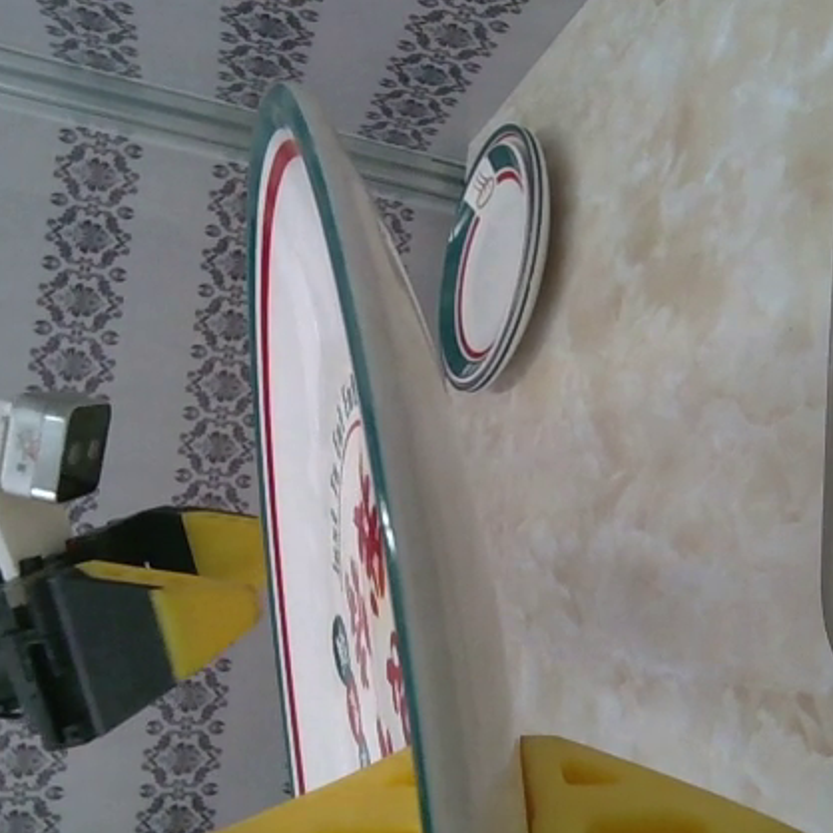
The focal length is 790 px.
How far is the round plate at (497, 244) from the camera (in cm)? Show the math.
Physical size ~ 18.9 cm
Edges: (473, 389), (517, 125)
Size in pixels = sqrt((517 - 473)**2 + (389 - 125)**2) = 268 px
Depth = focal length * physical size / size in pixels = 790 * 18.9 / 268 = 55.7 cm
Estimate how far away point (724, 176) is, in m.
0.368
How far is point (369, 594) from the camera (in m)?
0.151
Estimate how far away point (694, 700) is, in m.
0.348
